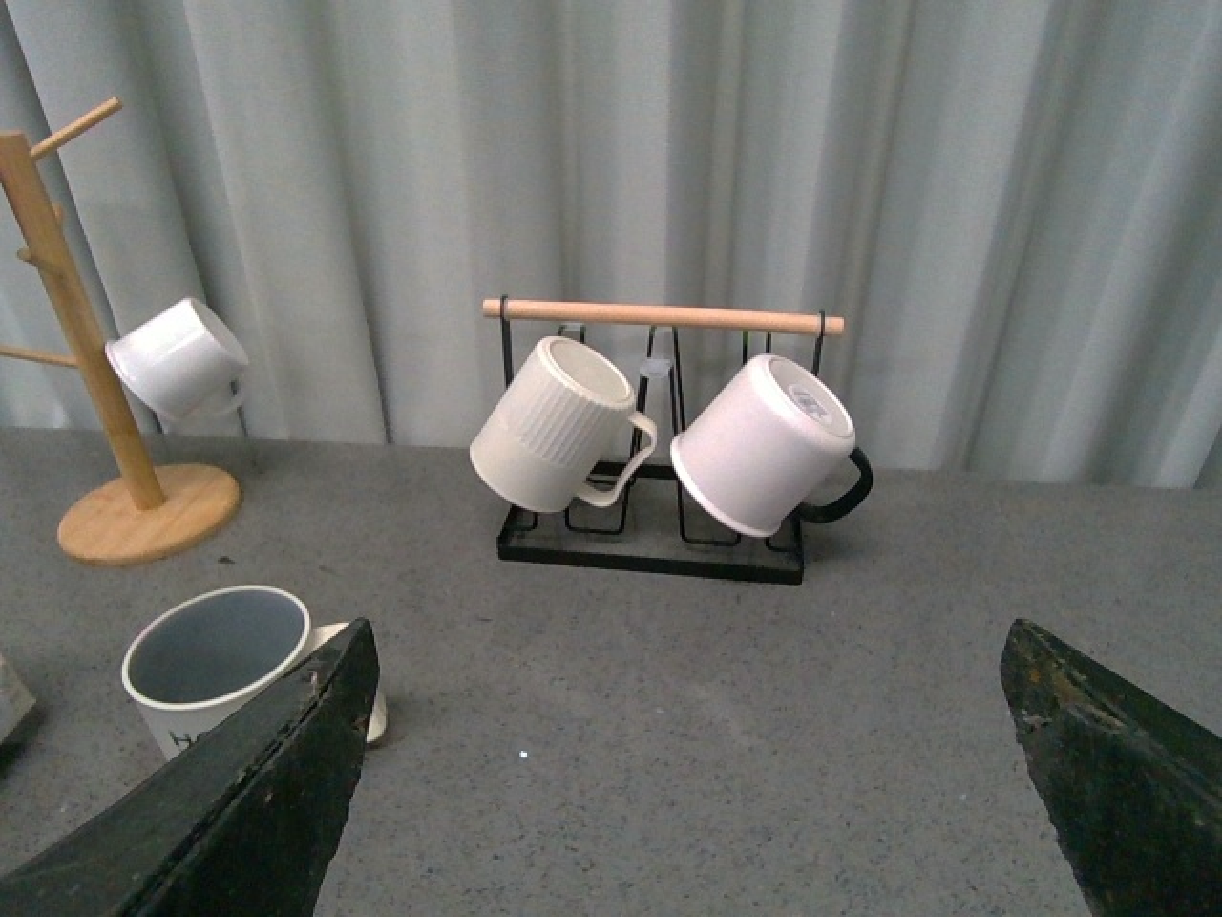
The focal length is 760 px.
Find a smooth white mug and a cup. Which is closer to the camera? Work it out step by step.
Smooth white mug: at (184, 354), depth ≈ 53.9 cm
Cup: at (562, 411), depth ≈ 48.2 cm
Depths: 48.2 < 53.9
Closer: cup
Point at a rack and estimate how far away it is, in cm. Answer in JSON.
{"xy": [149, 514], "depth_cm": 60.2}
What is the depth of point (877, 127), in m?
0.582
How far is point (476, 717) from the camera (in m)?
0.440
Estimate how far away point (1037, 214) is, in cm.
60.7
